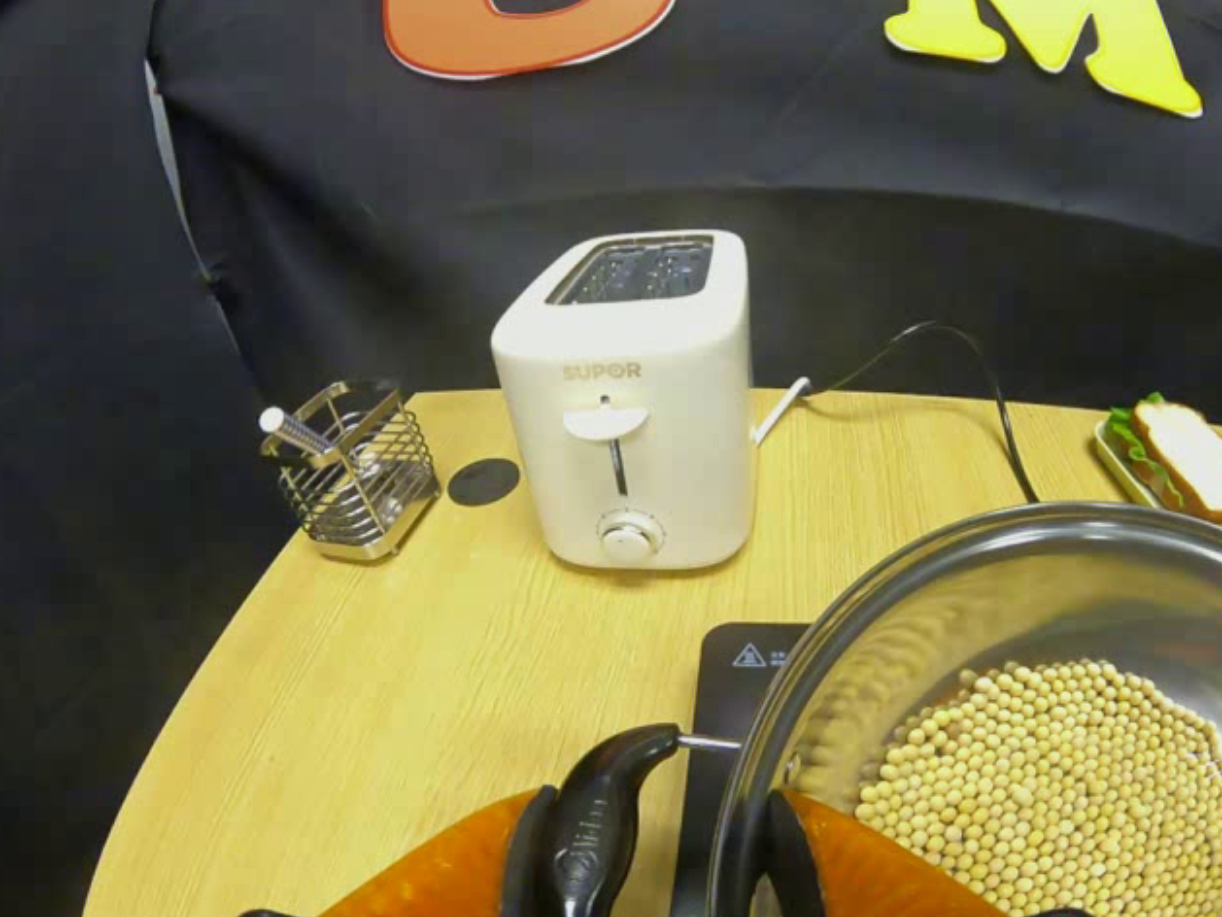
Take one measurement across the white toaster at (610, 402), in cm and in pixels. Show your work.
Physical span ~ 11.1 cm
Opposite edges: (508, 407), (749, 396)
Apparent span = sqrt((749 - 508)**2 + (407 - 396)**2) = 241 px
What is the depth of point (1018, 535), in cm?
19.0
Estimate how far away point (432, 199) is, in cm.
44.3
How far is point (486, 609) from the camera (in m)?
0.33
